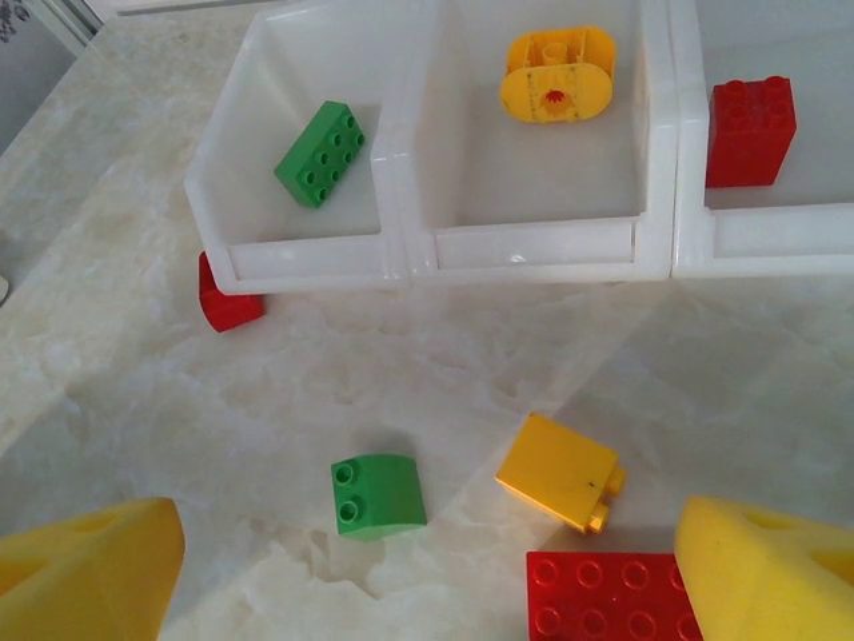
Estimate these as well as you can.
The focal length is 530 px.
Always grabbing the leftmost remaining item in view, which of the loose red lego located at x=607, y=601 or the green brick located at x=320, y=152 gets picked second? Answer: the loose red lego
A person stands in front of the camera, facing it. Which of their hands, left or right, is nearer to the yellow lego located at x=561, y=469? Answer: left
If the arm picks up the red brick located at x=751, y=130 and sets it down on the small green lego located at x=380, y=496, is its sideways motion in the image rightward? Answer: no
Once the picture is rotated 180 degrees, which would have the larger top-origin y pixel value, the yellow lego located at x=561, y=469 or the green brick located at x=320, y=152? Answer: the green brick
Reading the picture as a north-up map, is the red brick located at x=751, y=130 further north than the loose red lego located at x=607, y=601? Answer: yes
Would the loose red lego located at x=607, y=601 lead if the loose red lego located at x=607, y=601 and the green brick located at x=320, y=152 got reeled in toward the camera together? Answer: yes
